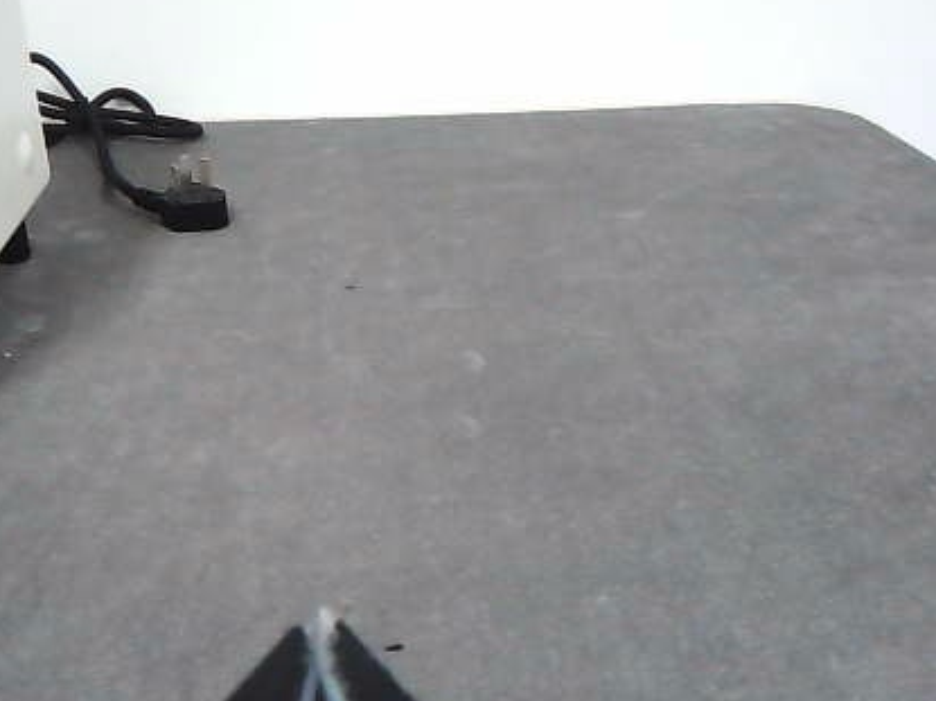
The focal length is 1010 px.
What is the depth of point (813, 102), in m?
0.733
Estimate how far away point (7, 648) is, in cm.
29.3
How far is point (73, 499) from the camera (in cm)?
35.2
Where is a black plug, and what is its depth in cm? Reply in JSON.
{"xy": [197, 206], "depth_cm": 55.6}
